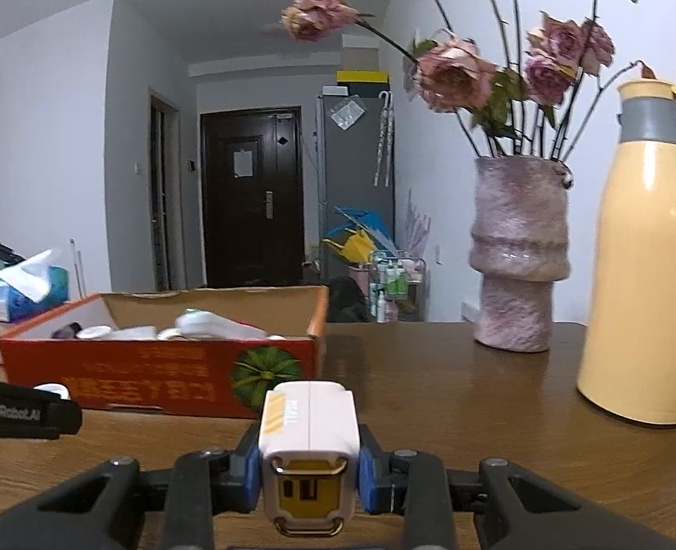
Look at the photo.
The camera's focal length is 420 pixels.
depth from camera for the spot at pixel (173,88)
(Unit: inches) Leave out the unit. 144.6
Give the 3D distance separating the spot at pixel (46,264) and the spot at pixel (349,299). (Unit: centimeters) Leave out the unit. 117.2
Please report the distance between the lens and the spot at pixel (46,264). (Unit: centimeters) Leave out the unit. 46.2
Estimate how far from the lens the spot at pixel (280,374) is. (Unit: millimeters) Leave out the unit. 309
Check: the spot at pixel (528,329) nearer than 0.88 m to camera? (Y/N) Y.
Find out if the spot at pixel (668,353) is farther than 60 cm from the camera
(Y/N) N.
